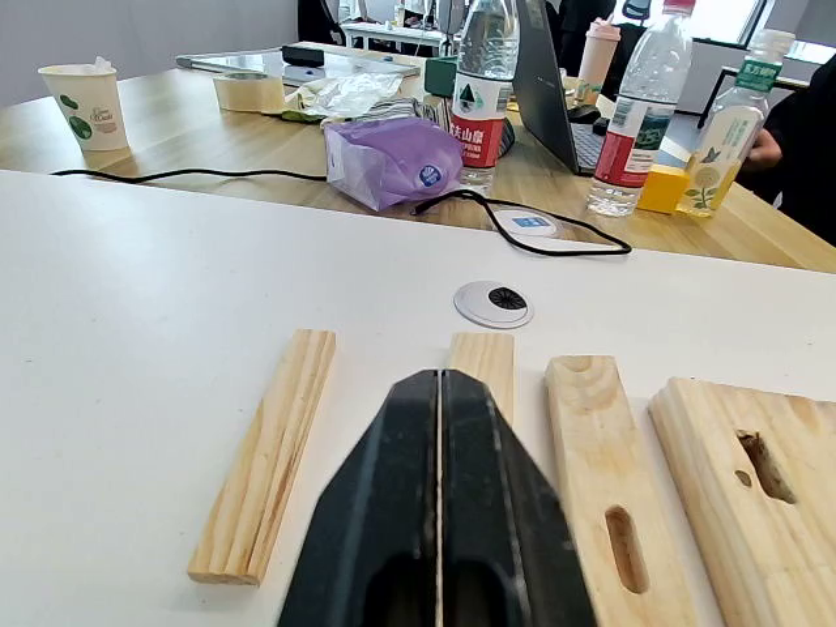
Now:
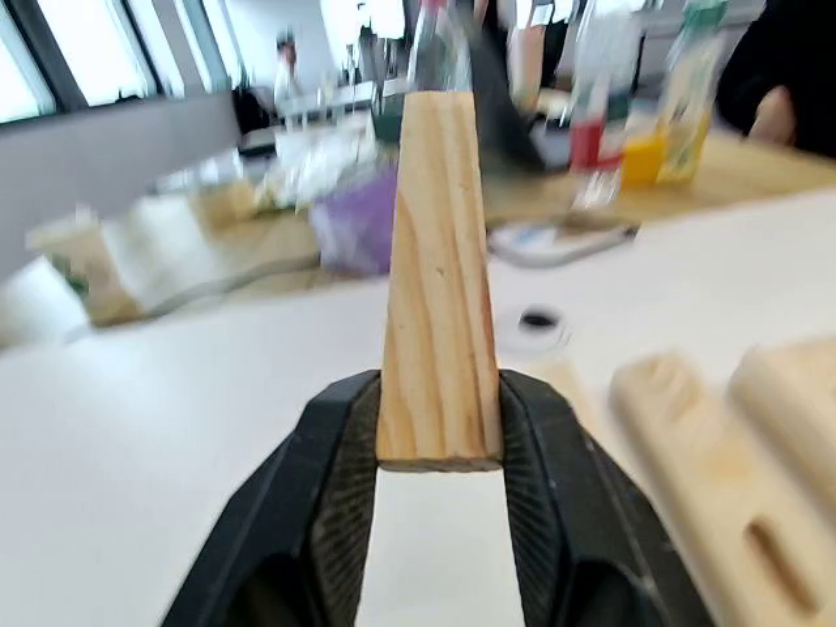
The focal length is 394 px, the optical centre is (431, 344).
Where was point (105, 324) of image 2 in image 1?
[100, 173]
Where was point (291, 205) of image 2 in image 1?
[319, 118]
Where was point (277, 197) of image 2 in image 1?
[306, 106]
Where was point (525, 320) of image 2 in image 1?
[495, 293]
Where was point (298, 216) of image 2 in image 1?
[322, 129]
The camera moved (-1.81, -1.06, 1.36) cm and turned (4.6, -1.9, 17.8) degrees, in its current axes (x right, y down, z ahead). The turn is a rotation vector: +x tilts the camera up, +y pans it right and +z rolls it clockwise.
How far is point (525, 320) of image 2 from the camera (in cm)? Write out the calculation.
In image 1: (495, 293)
Lens distortion: small
Corrected for the turn = (495, 293) rotated by (-4.6, 1.9, -17.8) degrees = (494, 305)
Parallax in x = 494 - 525 = -31 px
Pixels from centre = 494 - 431 = 63 px
Depth = (focal length * move right - pixels from centre * move ahead) / parallax = (394 * (-1.81) - 63 * 1.36) / (-31) = (-713.14 - 85.68) / (-31) = -798.82 / (-31) = 25.8 cm
